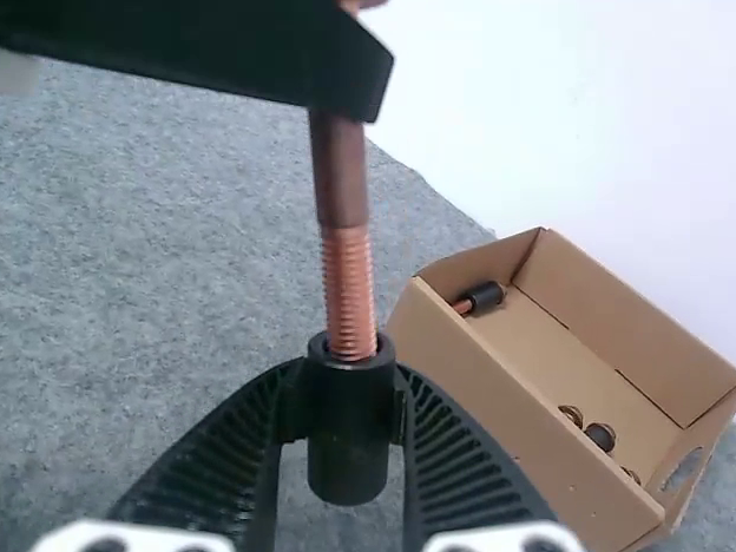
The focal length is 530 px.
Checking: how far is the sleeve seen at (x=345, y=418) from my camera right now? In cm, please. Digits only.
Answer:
10.7
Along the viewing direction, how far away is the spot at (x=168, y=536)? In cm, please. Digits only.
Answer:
7.0
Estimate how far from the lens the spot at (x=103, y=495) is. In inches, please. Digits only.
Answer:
9.6
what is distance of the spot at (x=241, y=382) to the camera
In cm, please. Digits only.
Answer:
31.3
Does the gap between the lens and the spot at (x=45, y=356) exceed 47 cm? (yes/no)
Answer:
no
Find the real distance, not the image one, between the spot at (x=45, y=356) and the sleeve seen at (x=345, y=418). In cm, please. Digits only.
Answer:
24.3
